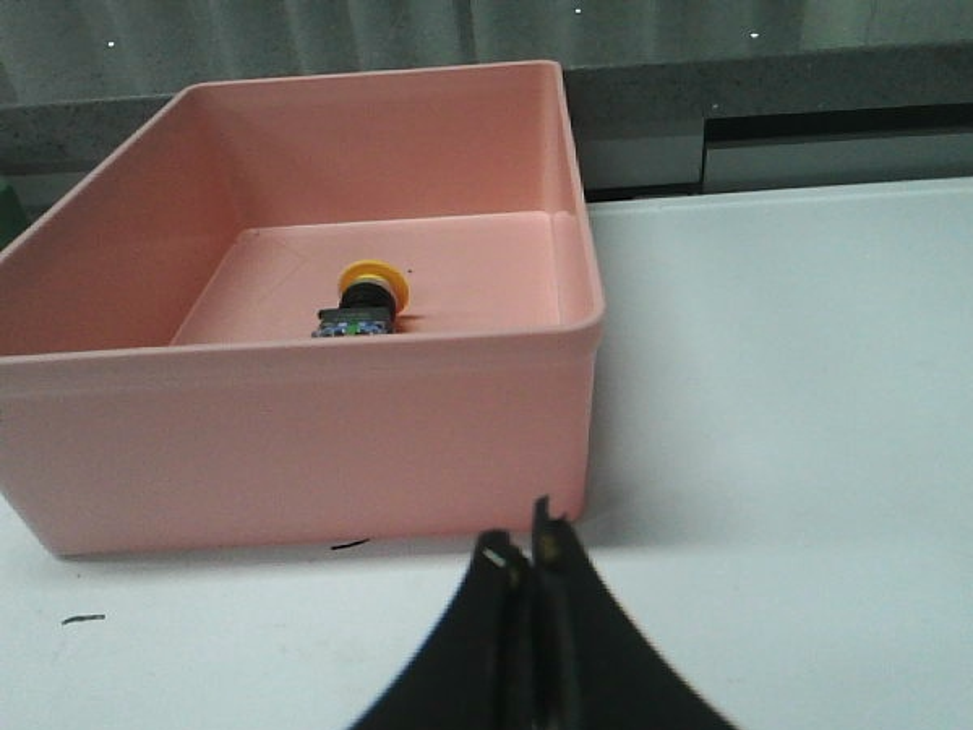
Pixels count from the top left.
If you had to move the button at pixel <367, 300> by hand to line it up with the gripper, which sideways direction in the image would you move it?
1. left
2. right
2
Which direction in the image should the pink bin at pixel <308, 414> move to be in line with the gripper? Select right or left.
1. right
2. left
1
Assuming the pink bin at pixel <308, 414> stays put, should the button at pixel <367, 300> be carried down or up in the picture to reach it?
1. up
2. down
2
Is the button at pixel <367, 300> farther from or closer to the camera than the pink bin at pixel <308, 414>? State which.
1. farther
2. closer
1
